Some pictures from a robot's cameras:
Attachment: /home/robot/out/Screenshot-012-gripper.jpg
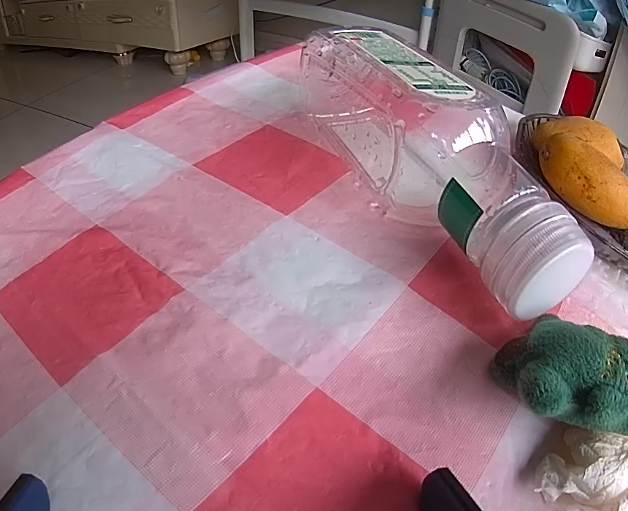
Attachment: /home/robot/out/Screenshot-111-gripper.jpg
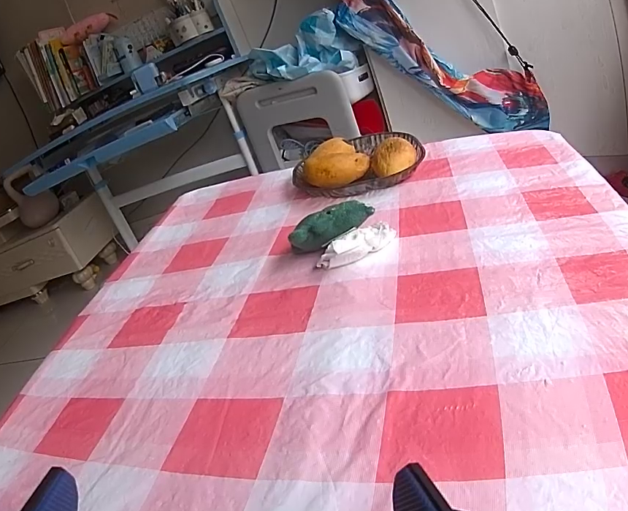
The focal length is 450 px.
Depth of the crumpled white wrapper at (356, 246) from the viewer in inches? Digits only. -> 13.2
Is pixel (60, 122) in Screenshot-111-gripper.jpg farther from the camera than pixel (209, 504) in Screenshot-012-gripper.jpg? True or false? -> True.
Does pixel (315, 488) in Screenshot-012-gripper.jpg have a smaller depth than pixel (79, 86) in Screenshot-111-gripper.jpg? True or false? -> True.
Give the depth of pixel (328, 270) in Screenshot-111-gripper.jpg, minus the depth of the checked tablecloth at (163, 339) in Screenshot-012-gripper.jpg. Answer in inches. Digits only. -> 8.3
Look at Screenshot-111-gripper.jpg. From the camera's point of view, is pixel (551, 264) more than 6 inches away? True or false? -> True.
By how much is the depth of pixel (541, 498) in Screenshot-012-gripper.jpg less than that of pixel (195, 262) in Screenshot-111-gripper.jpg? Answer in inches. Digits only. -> 12.6
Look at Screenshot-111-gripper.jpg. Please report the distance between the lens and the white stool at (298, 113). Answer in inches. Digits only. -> 50.6
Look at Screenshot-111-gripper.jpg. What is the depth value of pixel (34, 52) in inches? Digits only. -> 51.7
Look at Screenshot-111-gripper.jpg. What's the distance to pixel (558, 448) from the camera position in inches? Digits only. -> 6.3
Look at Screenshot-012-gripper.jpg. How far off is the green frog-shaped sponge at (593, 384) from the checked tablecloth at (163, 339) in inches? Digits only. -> 5.2
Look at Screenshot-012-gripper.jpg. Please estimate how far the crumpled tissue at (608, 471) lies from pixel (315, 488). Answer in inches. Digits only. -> 3.6
